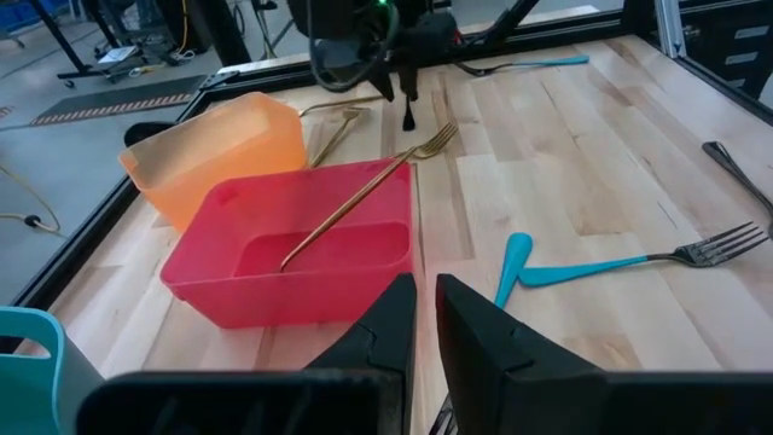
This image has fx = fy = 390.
In the wrist camera image, what side-to-side and up-down translation aligns the tool tip with the teal bin @ <44, 375>?
Left by 22.4 centimetres, down by 11.5 centimetres.
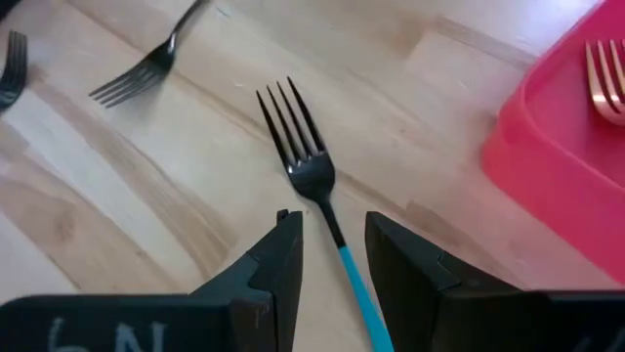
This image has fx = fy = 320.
In the wrist camera image, what side-to-side and up-down translation aligns the tool tip with the thin dark fork @ <16, 67>?
Left by 23.7 centimetres, up by 4.7 centimetres.
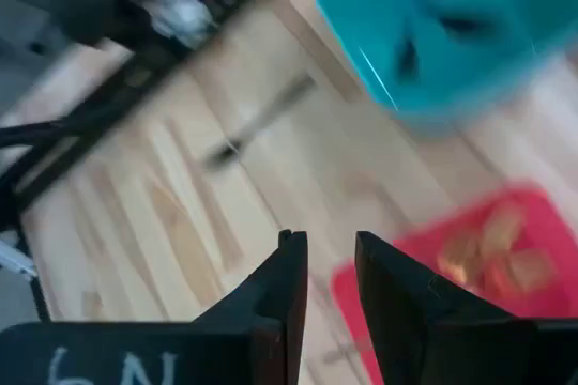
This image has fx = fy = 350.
In the wrist camera image, what side-to-side and up-down translation aligns the tool tip with the teal bin @ <480, 41>?
Right by 16.6 centimetres, up by 7.3 centimetres.
